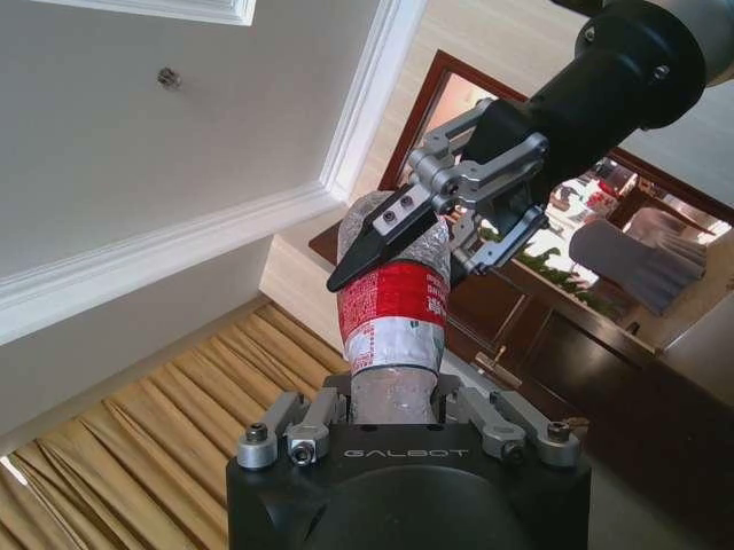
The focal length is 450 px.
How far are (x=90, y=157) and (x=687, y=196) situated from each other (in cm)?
250.7

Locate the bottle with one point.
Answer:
(396, 309)

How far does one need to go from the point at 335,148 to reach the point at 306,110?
45.2 centimetres

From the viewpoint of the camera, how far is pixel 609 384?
2.194m

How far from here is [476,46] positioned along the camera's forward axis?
2.317 metres

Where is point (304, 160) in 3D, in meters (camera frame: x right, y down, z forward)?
(-0.397, -0.742, 2.793)

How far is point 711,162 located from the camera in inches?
79.35

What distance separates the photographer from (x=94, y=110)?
5.007 ft

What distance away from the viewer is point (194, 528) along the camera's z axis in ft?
6.661

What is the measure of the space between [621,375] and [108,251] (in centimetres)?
246.9

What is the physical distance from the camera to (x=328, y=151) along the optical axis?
9.678 ft

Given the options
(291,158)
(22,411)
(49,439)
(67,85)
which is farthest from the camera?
(291,158)

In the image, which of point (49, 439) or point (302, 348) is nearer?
point (49, 439)

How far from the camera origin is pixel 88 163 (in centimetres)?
162.5

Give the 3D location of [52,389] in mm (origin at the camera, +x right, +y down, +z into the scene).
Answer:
(-1292, 442, 1830)

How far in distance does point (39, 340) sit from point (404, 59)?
2.198 meters

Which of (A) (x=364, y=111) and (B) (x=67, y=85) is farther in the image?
(A) (x=364, y=111)

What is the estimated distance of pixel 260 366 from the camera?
9.344 ft
